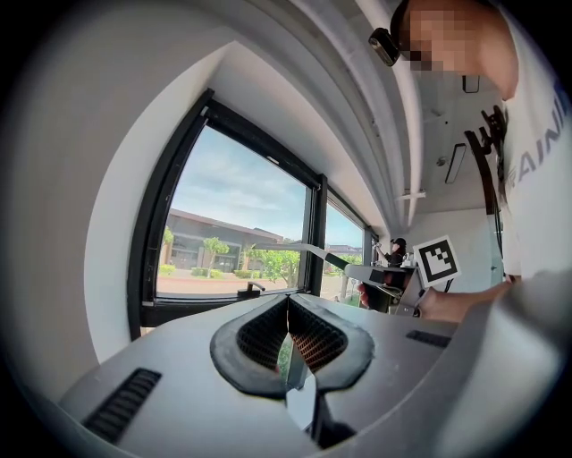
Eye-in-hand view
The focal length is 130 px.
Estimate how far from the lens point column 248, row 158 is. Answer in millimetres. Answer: 680 millimetres.
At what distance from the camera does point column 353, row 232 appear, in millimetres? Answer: 1810 millimetres.
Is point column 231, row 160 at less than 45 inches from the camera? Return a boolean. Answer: True
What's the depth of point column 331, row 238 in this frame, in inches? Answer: 50.6 inches.
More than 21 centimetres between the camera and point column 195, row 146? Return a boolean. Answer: True
